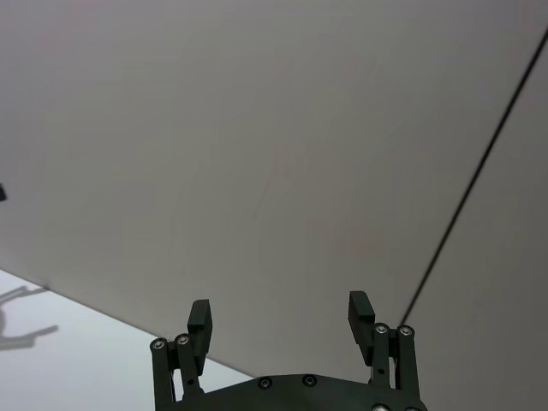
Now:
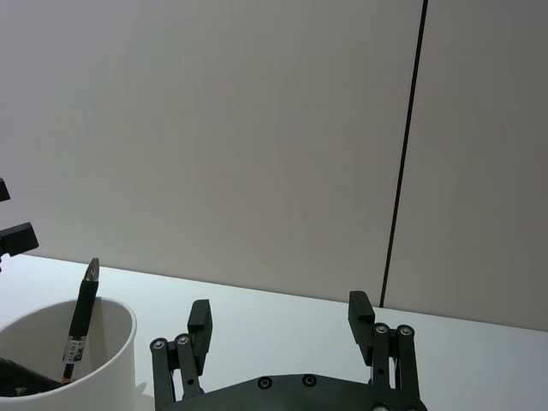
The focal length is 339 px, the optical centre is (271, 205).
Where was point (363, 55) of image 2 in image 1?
[390, 230]
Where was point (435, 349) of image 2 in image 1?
out of view
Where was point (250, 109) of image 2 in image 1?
[271, 237]
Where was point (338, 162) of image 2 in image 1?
[343, 305]
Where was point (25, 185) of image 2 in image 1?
[40, 225]
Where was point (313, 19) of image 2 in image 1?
[351, 186]
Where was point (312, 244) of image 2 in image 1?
[303, 357]
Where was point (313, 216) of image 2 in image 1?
[309, 337]
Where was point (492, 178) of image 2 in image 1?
[481, 362]
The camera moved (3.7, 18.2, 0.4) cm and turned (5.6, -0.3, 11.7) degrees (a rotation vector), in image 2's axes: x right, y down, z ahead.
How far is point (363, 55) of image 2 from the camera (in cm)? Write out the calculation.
In image 1: (390, 230)
Lens distortion: small
Corrected for the turn = (390, 230) rotated by (-5.6, 0.3, -11.7) degrees = (399, 238)
Disparity in y = 238 − 55 = 183 px
Pixels from centre = 238 − 205 = 33 px
Depth = (focal length × move down − pixels from centre × move ahead) / disparity = (339 × 18.2 − 33 × 0.4) / 183 = (6169.8 − 13.2) / 183 = 6156.6 / 183 = 33.6 cm
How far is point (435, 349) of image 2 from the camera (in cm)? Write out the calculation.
In image 1: out of view, so can't triangulate
Depth by eye ≈ 36.0 cm
